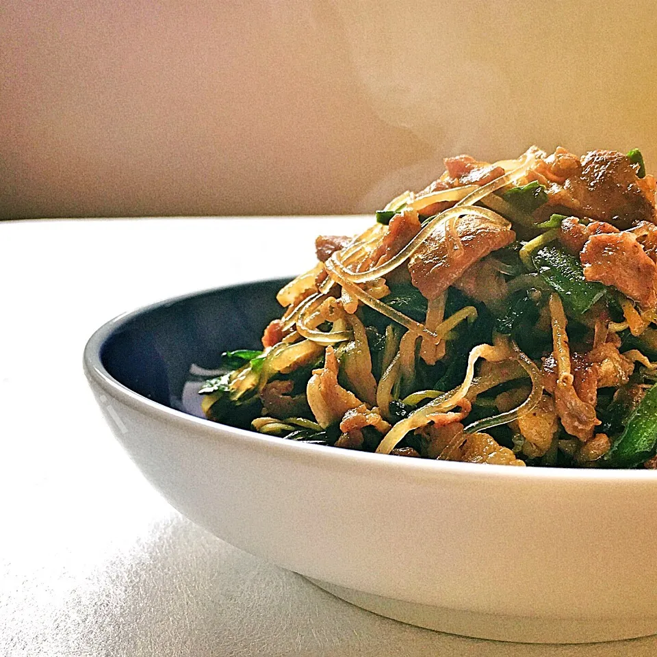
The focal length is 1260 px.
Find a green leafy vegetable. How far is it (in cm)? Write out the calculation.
Pixel: (567, 279)
Opposite edges: (538, 250), (593, 304)
Span in pixels = √((593 - 538)² + (304 - 250)²) = 77 px
Actual span ≈ 2.3 cm
Distance = focal length · actual span / span in pixels = 1260 · 2.3 / 77 = 37.6 cm
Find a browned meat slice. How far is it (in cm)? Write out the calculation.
Pixel: (443, 259)
Opposite edges: (411, 280), (499, 224)
Span in pixels = √((499 - 411)² + (280 - 224)²) = 104 px
Actual span ≈ 3.2 cm
Distance = focal length · actual span / span in pixels = 1260 · 3.2 / 104 = 38.8 cm
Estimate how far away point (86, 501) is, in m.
0.43
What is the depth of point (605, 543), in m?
0.30
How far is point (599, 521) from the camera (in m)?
0.30
